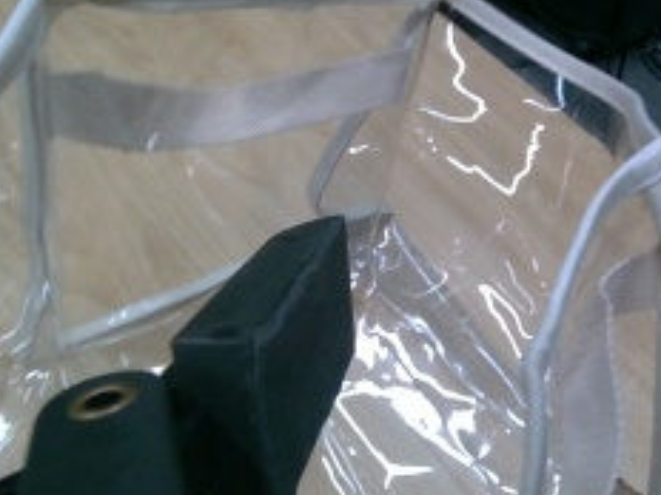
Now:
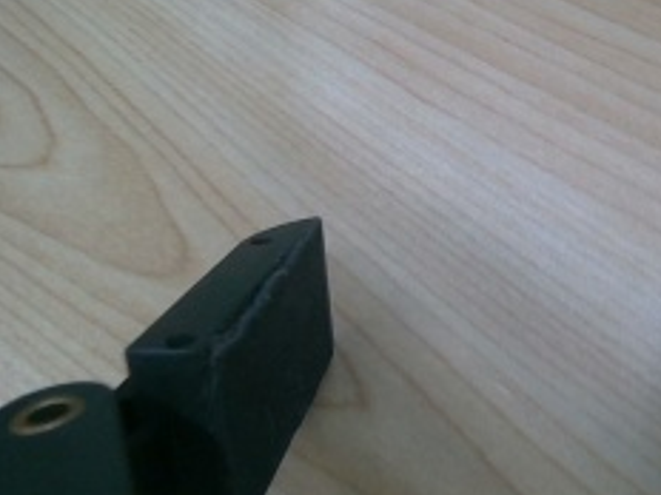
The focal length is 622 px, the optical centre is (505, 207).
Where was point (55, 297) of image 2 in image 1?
out of view
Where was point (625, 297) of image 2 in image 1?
out of view
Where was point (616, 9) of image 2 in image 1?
out of view
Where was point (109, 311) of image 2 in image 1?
out of view
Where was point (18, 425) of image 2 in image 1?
on the gripper
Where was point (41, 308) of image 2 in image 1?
out of view
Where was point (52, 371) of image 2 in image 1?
out of view
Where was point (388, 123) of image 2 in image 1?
out of view
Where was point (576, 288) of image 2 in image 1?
out of view
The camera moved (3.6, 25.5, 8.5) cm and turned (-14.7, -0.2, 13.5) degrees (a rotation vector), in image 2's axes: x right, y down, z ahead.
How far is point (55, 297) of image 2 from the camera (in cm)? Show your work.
Same point in image 1: out of view, so can't triangulate
Depth by eye ≈ 10.4 cm
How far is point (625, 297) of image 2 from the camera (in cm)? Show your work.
Same point in image 1: out of view, so can't triangulate
Depth by eye ≈ 11.4 cm
